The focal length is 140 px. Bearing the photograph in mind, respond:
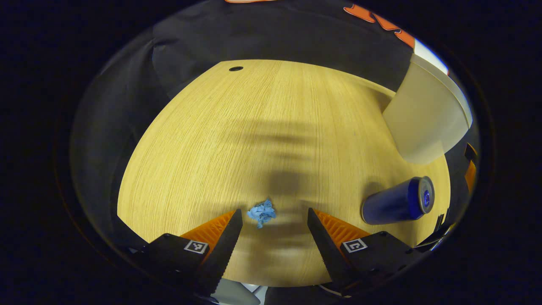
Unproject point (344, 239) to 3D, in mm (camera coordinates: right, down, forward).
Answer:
(57, 73, 74)

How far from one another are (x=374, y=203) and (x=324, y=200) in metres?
0.069

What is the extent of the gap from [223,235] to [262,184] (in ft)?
0.288

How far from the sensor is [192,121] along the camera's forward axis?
0.219 meters

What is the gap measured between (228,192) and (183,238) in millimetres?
95

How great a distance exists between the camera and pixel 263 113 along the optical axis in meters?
0.227

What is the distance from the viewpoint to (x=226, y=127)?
0.210 m

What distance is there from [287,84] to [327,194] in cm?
28.4

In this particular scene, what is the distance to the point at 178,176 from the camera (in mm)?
166

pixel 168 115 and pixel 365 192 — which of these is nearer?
pixel 365 192

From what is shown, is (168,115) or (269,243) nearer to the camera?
(269,243)

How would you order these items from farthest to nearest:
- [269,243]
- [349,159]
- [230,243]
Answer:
[349,159], [269,243], [230,243]

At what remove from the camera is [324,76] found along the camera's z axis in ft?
1.059

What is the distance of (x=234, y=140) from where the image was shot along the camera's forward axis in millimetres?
198

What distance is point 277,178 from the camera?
0.555 feet

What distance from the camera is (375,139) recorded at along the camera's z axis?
0.206m

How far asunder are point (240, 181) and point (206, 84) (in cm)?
31.5

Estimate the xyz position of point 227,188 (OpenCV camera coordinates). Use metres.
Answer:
(-0.055, 0.047, 0.161)

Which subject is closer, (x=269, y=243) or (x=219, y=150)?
(x=269, y=243)

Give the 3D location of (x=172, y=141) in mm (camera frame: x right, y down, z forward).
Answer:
(-179, -29, 197)

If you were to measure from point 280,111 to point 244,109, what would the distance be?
2.62 inches

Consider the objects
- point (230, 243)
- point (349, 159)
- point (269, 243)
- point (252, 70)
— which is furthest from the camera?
point (252, 70)

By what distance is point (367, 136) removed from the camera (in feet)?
0.684
